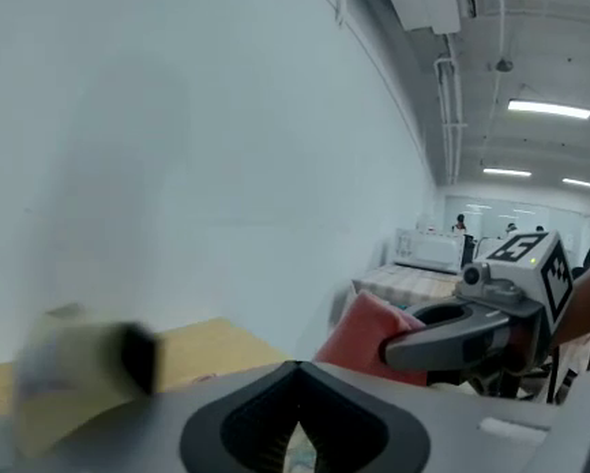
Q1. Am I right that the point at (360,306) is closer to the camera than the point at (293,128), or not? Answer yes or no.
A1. yes

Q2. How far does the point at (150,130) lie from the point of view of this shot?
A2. 32.9 centimetres

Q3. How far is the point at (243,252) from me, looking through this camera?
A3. 51.8 centimetres

